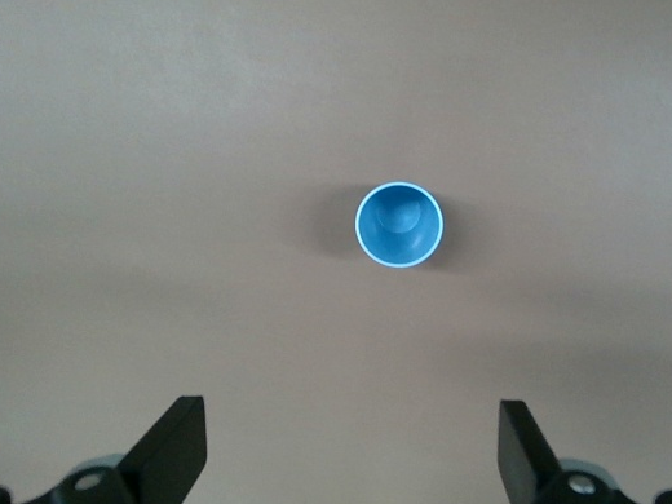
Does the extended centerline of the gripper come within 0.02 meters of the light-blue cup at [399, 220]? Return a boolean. false
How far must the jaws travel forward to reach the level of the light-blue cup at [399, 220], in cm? 39.9
